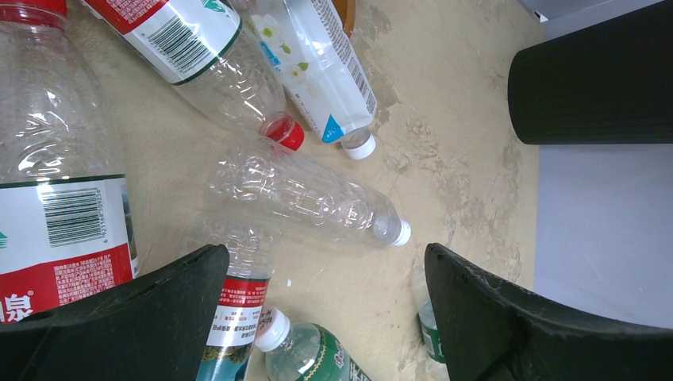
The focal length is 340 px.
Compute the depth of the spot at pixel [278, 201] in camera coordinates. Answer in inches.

9.1 in

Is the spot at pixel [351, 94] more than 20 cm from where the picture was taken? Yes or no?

yes

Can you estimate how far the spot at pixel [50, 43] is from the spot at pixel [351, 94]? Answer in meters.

0.183 m

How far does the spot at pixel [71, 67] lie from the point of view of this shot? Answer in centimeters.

17.1 cm

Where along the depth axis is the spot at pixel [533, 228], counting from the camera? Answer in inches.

28.2 in

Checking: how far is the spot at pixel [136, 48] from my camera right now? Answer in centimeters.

18.9 cm

